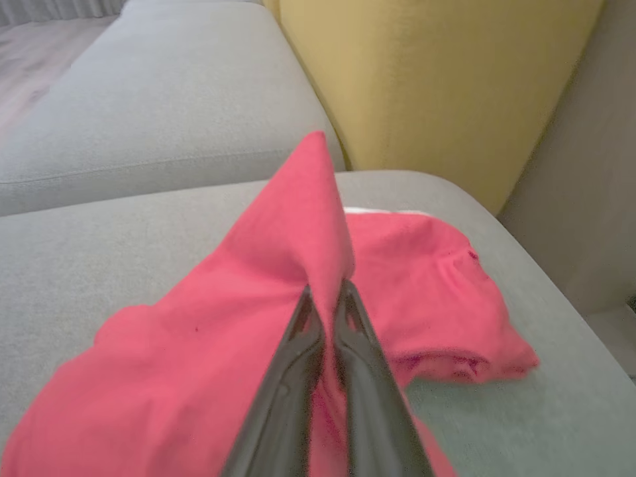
Query: i need the depth for the wall panel seen at x=630, y=165
(Unit: millimeters)
Result: 437 millimeters
Query: The point at x=485, y=428 or the point at x=573, y=206, which one's closer?
Result: the point at x=485, y=428
Query: Which is closer to where the photo was taken from, the point at x=301, y=114 or the point at x=156, y=41?
Result: the point at x=301, y=114
Query: Which of the point at x=412, y=221 and the point at x=272, y=166 is the camera farther from?
Result: the point at x=272, y=166
